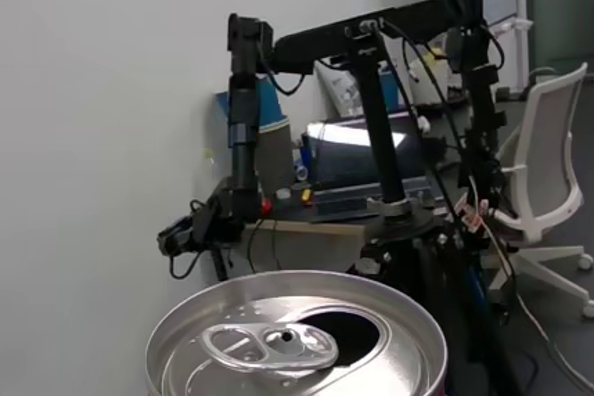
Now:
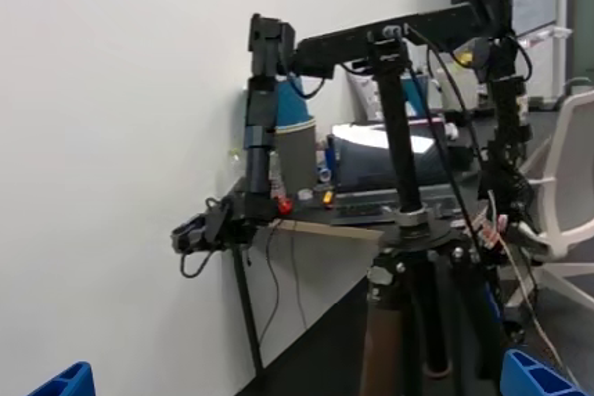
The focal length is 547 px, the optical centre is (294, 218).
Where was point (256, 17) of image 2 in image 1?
[233, 17]
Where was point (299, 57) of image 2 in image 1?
[278, 55]
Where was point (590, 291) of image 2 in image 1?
[565, 274]
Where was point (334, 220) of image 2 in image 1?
[314, 218]
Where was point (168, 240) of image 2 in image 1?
[150, 245]
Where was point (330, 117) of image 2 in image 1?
[304, 115]
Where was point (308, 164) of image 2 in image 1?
[285, 163]
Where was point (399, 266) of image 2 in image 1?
[386, 255]
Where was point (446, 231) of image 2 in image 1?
[429, 219]
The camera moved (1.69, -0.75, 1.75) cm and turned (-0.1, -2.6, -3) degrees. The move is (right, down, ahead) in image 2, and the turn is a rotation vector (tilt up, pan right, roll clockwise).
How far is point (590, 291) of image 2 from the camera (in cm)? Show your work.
Same point in image 1: (565, 274)
Lens distortion: small
With the camera's turn undone = (565, 274) rotated by (0.1, 2.6, 3) degrees = (593, 289)
Shift in x = 593 − 590 = 3 px, too small to triangulate
Estimated depth ≈ 236.6 cm
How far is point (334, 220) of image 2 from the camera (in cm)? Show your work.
Same point in image 1: (314, 218)
Lens distortion: small
With the camera's turn undone = (314, 218) rotated by (0.1, 2.6, 3) degrees = (339, 219)
Shift in x = 339 − 334 = 5 px, too small to triangulate
Estimated depth ≈ 157.6 cm
